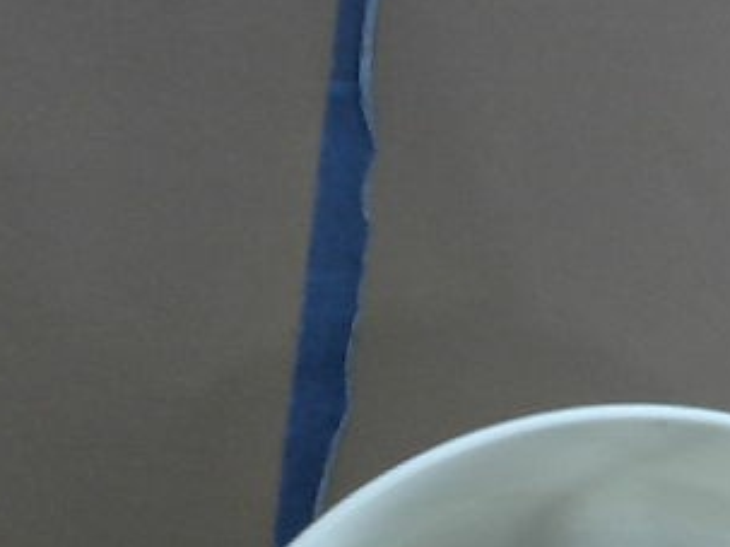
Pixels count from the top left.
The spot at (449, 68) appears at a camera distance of 19.9 cm.
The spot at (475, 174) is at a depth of 19.5 cm.
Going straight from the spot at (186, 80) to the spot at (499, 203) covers 5.9 cm.
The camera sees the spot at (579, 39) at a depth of 19.7 cm.
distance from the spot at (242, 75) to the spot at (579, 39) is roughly 6.0 cm
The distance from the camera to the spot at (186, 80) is 20.3 cm.
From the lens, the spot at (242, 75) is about 20.2 cm away.
